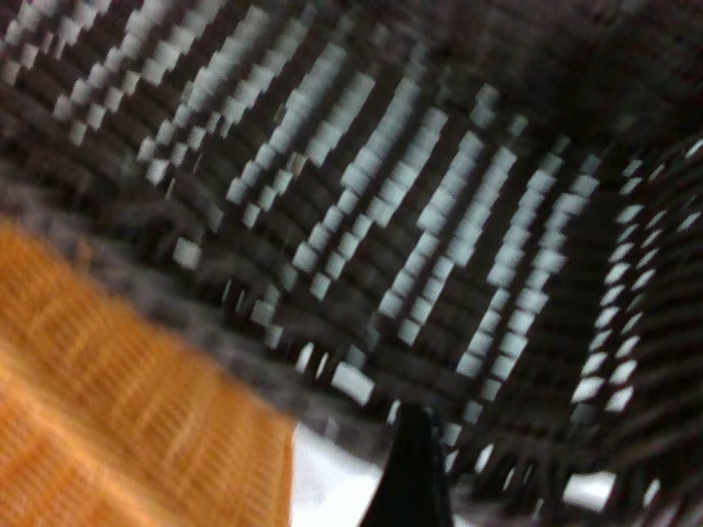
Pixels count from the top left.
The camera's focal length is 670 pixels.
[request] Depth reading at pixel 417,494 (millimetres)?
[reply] 95 millimeters
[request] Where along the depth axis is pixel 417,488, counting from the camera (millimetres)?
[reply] 96 millimeters
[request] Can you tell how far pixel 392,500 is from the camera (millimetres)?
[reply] 94 millimeters
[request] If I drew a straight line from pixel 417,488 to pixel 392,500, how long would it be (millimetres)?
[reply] 5 millimeters
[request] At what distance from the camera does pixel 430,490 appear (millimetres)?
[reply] 96 millimeters
